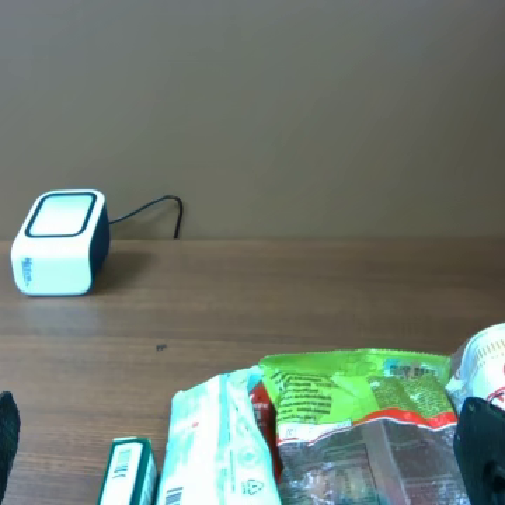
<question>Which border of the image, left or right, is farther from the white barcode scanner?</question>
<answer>right</answer>
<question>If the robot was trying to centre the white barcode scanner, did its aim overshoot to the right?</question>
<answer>yes</answer>
